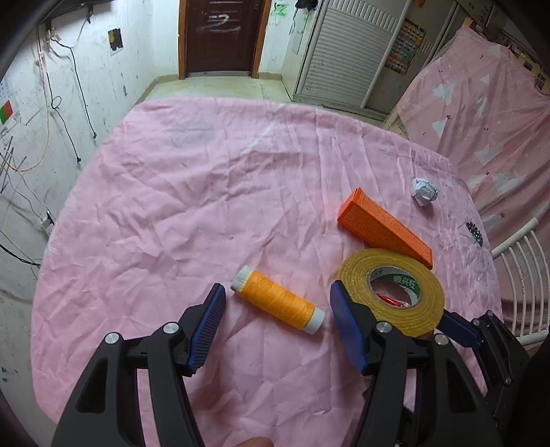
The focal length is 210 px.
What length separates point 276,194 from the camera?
0.173 meters

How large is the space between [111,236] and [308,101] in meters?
2.102

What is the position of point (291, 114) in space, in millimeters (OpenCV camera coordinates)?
(19, -148, 231)

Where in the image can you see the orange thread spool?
(278, 298)

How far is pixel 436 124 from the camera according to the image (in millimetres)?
968

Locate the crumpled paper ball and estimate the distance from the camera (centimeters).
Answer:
(425, 192), 19.2 centimeters

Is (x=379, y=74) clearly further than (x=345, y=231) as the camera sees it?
Yes

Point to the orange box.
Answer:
(385, 227)

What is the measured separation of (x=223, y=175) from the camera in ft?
0.558

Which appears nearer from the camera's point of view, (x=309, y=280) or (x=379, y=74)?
(x=309, y=280)

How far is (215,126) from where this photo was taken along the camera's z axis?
20.2 cm

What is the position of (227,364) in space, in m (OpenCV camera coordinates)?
(-0.029, 0.077, 0.106)

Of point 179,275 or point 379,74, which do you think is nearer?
point 179,275

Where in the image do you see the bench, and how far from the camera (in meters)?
[144,193], 0.149 meters

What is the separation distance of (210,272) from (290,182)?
10.3cm

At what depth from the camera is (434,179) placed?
246 mm

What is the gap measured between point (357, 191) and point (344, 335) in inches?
4.35

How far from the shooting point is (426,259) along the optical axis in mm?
140

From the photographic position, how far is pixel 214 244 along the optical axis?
14.1 centimetres

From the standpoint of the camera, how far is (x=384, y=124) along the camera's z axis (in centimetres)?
144.6

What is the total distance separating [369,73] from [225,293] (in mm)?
2241
